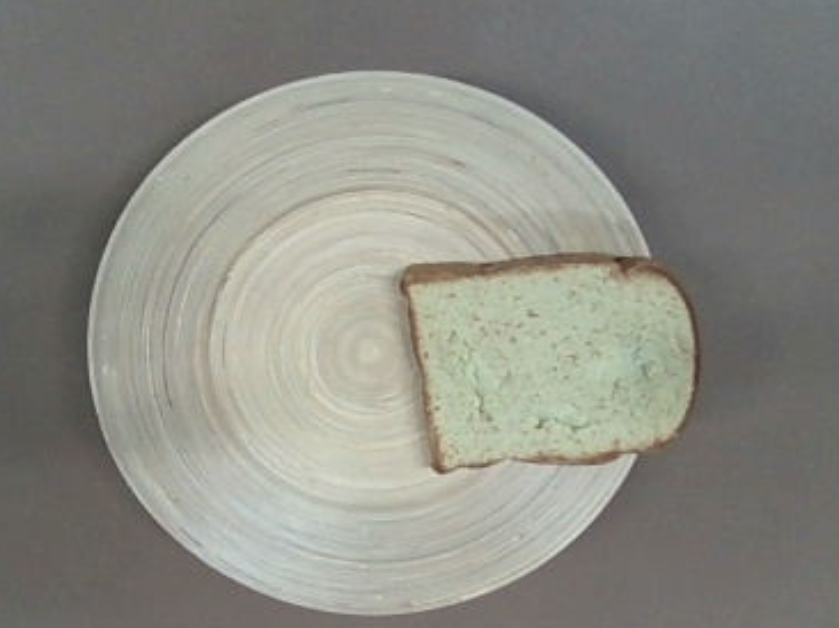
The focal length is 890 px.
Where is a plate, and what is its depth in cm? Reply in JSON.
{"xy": [253, 370], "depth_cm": 49.8}
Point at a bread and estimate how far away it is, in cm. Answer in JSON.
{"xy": [558, 358], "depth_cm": 45.6}
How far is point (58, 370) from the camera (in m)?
0.513
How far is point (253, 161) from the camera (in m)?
0.443
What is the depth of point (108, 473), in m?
0.537
